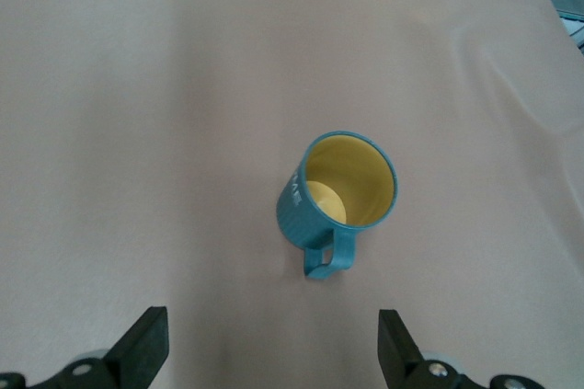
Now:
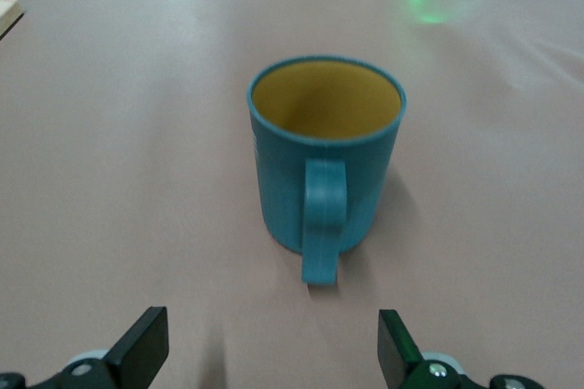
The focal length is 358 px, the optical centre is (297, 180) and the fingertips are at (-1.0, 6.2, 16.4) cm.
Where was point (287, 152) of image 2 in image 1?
[323, 221]
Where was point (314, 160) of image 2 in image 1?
[339, 230]
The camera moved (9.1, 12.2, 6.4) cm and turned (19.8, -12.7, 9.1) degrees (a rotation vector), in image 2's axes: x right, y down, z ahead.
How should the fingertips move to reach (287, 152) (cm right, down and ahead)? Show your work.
Same point in image 1: (323, 221)
Lens distortion: small
Without the rotation = (323, 221) rotated by (-19.8, 12.7, -9.1) degrees = (432, 350)
Parallax in y = 350 − 152 = 198 px
Pixels from centre = 350 − 180 = 170 px
Depth = (focal length × move down − pixels from centre × move ahead) / parallax = (358 × 12.2 − 170 × 6.4) / 198 = (4367.6 − 1088) / 198 = 3279.6 / 198 = 16.6 cm
Right of the camera = (x − centre x) × depth / focal length = (287 − 297) × 16.6 / 358 = -0.5 cm
Down from the camera = (y − centre y) × depth / focal length = (152 − 180) × 16.6 / 358 = -1.3 cm
Offset = (right, down, depth) − fingertips = (-0.5, -1.3, 16.6) − (-1.0, 6.2, 16.4) = (0.5, -7.5, 0.2) cm
Between the fingers? no
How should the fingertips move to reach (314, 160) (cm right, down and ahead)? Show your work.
Same point in image 1: (339, 230)
Lens distortion: small
Without the rotation = (339, 230) rotated by (-19.8, 12.7, -9.1) degrees = (454, 360)
Parallax in y = 360 − 160 = 200 px
Pixels from centre = 360 − 180 = 180 px
Depth = (focal length × move down − pixels from centre × move ahead) / parallax = (358 × 12.2 − 180 × 6.4) / 200 = (4367.6 − 1152) / 200 = 3215.6 / 200 = 16.1 cm
Right of the camera = (x − centre x) × depth / focal length = (314 − 297) × 16.1 / 358 = 0.8 cm
Down from the camera = (y − centre y) × depth / focal length = (160 − 180) × 16.1 / 358 = -0.9 cm
Offset = (right, down, depth) − fingertips = (0.8, -0.9, 16.1) − (-1.0, 6.2, 16.4) = (1.8, -7.1, -0.3) cm
Between the fingers? no
